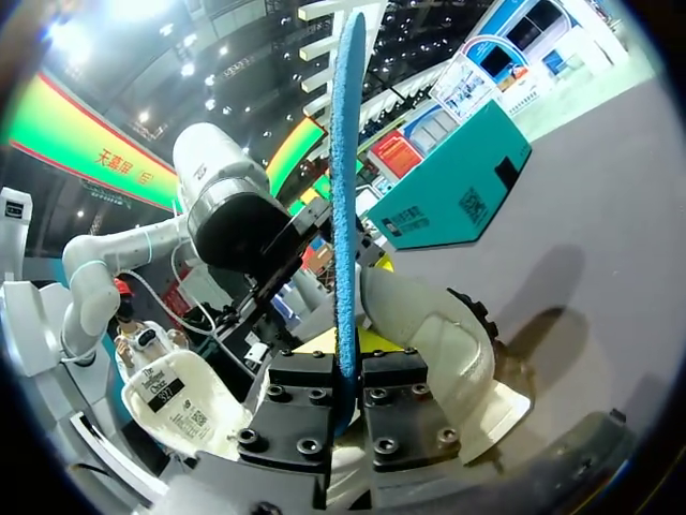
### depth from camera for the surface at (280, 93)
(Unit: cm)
I'd say 573.8 cm.

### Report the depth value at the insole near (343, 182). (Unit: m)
Looks like 0.071 m.

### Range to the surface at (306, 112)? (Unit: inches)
Approximately 273.8 in.

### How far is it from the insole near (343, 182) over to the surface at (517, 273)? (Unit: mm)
Best guess: 202 mm.

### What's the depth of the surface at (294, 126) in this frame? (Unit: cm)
Somewhere near 727.6 cm.

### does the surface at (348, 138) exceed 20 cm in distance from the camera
No.

